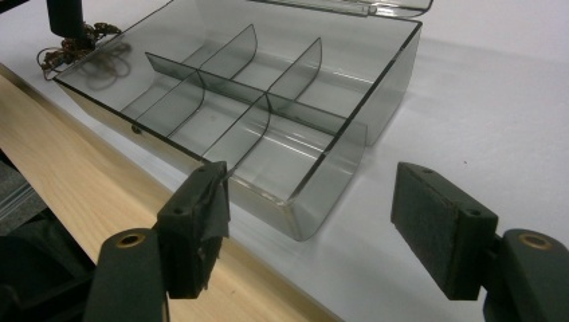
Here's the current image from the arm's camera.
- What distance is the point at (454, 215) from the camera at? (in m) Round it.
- about 0.06 m
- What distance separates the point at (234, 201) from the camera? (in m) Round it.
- about 0.14 m
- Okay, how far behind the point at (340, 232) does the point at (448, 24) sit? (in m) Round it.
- about 0.08 m
